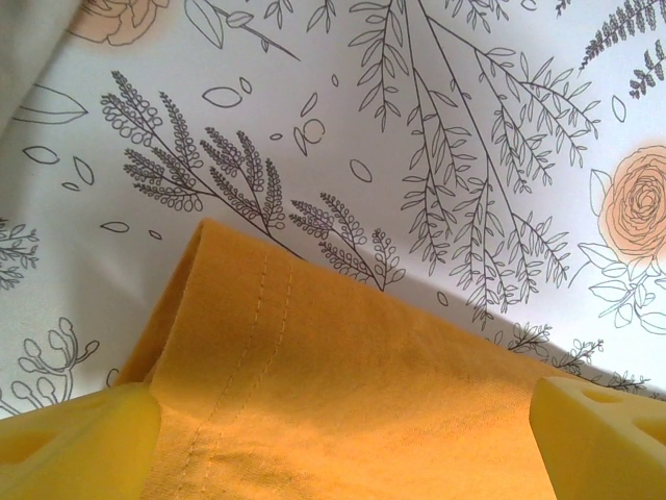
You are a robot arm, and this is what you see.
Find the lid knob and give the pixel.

not in the image

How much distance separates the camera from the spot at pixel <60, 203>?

9 centimeters

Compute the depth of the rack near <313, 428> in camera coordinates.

rack not found

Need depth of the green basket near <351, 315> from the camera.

not in this picture

